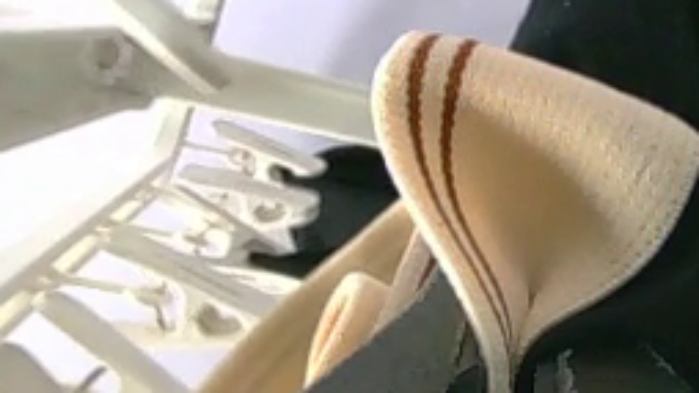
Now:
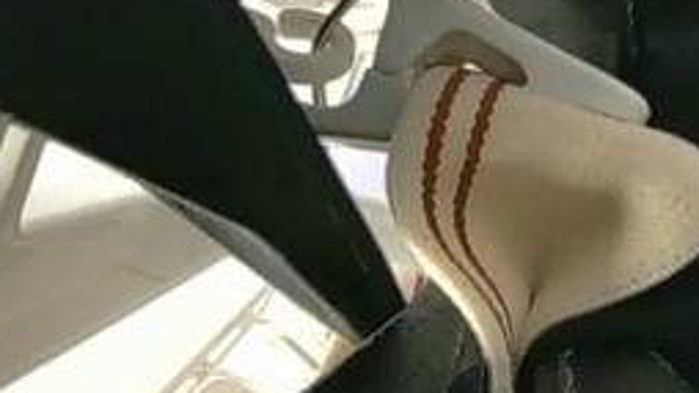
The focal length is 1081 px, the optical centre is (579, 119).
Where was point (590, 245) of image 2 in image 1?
moved
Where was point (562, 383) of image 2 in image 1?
on the gripper
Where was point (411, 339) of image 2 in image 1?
on the gripper
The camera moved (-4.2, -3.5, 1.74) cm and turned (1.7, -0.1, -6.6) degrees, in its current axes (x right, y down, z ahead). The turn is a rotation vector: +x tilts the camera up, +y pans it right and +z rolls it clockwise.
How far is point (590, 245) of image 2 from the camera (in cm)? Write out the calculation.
Match in image 1: it moved, so can't triangulate
Depth ≈ 11.3 cm
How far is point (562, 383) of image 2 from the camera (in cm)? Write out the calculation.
Match in image 1: it moves with the camera, so can't triangulate
Depth ≈ 9.0 cm
